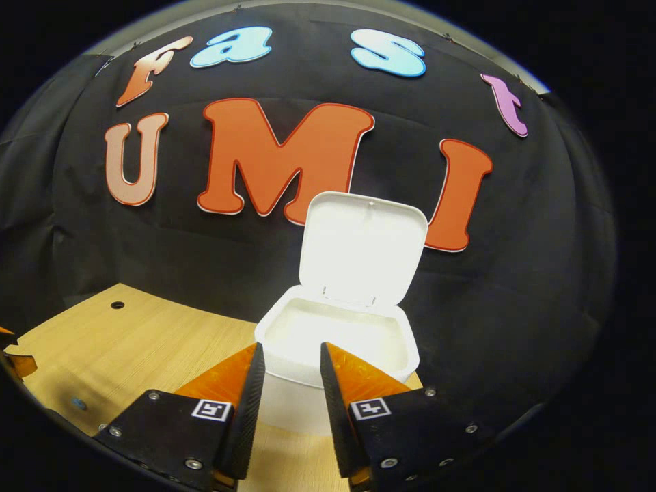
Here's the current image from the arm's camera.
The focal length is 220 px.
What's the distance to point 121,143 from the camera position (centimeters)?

33.5 cm, roughly.

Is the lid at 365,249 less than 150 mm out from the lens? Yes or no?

no

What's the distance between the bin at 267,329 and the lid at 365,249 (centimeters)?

It comes to 19.4 cm.

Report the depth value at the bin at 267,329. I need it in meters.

Somewhere near 0.237 m.

